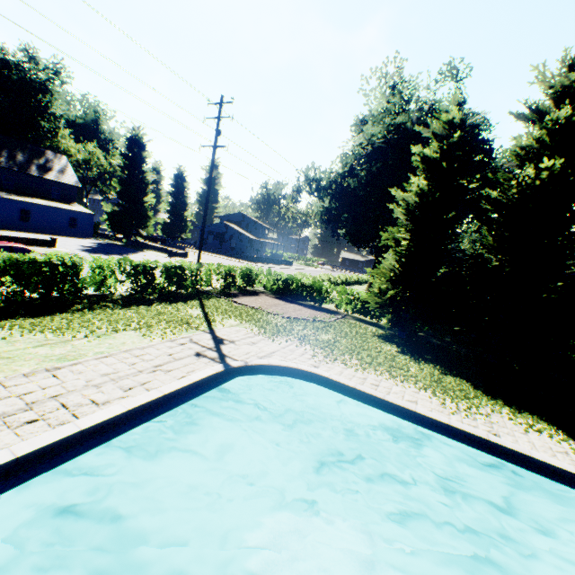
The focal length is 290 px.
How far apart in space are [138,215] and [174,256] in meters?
10.2

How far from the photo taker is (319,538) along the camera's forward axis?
6727 millimetres

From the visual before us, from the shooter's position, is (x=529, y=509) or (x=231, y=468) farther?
(x=231, y=468)

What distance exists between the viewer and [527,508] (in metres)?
6.69

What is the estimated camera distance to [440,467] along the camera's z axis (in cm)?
750

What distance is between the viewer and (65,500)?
491 cm

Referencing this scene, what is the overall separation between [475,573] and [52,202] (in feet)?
163

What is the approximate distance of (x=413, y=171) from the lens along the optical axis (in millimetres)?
31188

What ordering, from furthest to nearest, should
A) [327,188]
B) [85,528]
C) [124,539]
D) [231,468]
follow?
[327,188] > [231,468] > [124,539] > [85,528]

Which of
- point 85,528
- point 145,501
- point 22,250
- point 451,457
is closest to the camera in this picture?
point 85,528

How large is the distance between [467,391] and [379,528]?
511 cm

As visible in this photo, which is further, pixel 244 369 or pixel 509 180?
pixel 509 180

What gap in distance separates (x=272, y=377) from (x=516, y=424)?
23.0ft

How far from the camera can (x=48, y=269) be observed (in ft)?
33.8

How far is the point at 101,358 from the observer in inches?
293

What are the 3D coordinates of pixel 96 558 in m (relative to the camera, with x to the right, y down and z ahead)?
(-3.78, 5.37, 5.70)

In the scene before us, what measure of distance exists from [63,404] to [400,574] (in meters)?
7.76

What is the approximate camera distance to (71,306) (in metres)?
10.6

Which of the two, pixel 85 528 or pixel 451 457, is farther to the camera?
pixel 451 457

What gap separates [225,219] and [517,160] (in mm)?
63059

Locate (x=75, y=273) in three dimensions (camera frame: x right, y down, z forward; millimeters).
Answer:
(-8239, -540, 11148)

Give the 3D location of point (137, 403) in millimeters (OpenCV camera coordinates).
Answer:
(-3024, 2338, 5777)

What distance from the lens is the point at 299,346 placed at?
1126cm
